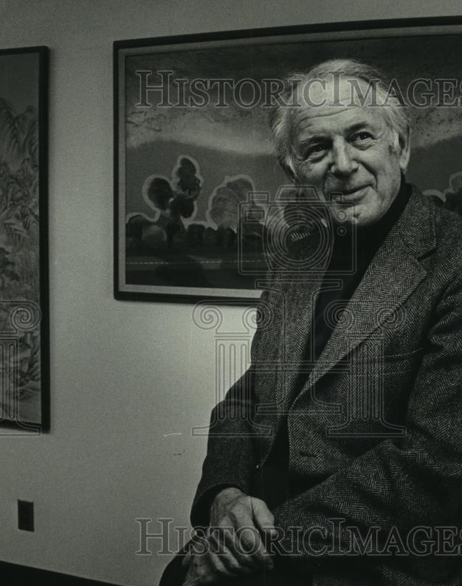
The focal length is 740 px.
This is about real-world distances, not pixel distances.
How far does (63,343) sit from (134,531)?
0.39 meters

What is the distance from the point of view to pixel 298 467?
127 centimetres

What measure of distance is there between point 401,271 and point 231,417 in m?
0.40

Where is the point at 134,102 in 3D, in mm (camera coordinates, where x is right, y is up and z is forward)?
(-178, 351, 1373)

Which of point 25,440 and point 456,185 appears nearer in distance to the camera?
point 456,185

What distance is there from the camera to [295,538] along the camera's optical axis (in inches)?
50.0

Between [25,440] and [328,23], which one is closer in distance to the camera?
[328,23]

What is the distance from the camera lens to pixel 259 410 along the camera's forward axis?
1314 mm

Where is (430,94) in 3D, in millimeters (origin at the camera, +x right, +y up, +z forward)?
(327, 324, 1227)

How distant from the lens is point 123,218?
139cm

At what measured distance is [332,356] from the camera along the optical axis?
127cm

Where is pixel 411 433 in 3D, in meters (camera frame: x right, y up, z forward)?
(0.30, -0.23, 1.22)

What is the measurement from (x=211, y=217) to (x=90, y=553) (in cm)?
71

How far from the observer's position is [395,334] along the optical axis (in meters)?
1.23

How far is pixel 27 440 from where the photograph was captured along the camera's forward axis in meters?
1.49

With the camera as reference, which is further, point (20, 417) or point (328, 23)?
point (20, 417)

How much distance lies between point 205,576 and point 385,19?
102 cm

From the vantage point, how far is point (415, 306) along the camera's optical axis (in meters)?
1.22

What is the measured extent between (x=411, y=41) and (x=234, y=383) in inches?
25.7

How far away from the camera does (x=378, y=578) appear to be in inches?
49.0

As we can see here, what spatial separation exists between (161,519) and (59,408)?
299 millimetres
